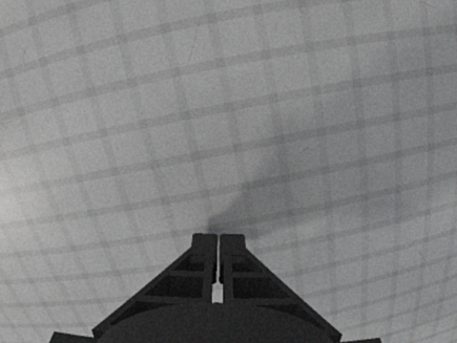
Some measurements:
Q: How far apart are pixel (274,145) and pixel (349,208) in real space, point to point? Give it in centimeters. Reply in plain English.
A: A string stretched from pixel (274,145) to pixel (349,208) would measure 4.4 centimeters.
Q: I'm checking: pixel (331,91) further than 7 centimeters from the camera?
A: yep
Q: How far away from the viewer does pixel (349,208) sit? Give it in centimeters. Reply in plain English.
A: From the lens, pixel (349,208) is about 15.2 centimeters away.
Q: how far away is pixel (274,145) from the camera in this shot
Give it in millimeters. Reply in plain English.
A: From the lens, pixel (274,145) is about 140 millimeters away.
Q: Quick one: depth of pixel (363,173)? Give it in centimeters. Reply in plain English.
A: In this image, the depth of pixel (363,173) is roughly 14.6 centimeters.
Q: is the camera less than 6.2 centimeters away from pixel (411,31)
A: nope
